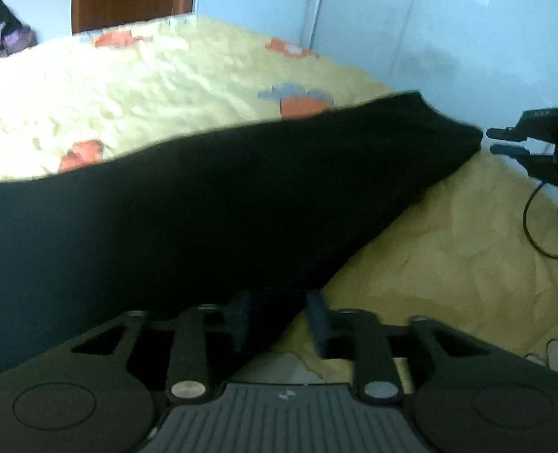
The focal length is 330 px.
Between pixel x=291, y=104 and pixel x=103, y=126, the more distant from the lens is pixel x=291, y=104.
Pixel x=76, y=222 appears at a camera distance of 161 millimetres.
The range from the camera to pixel x=120, y=133 is 270 millimetres.
In camera coordinates, pixel x=297, y=220 has a depth of 208 millimetres.
